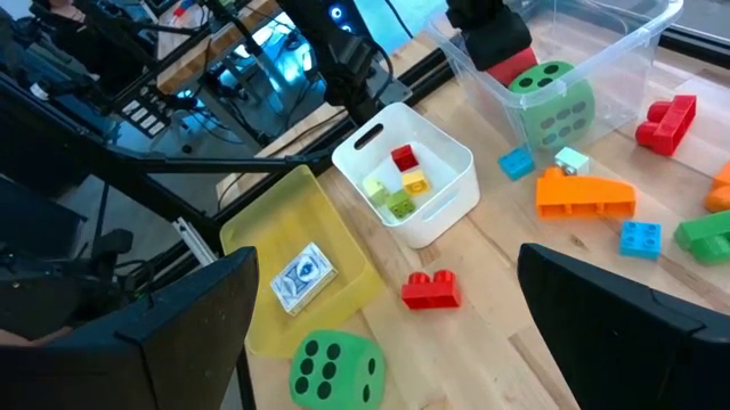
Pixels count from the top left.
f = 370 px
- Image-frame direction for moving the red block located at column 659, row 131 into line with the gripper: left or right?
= left
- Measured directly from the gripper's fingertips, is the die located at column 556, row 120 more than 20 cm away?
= yes
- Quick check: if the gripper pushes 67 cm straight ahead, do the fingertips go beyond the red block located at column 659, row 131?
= yes
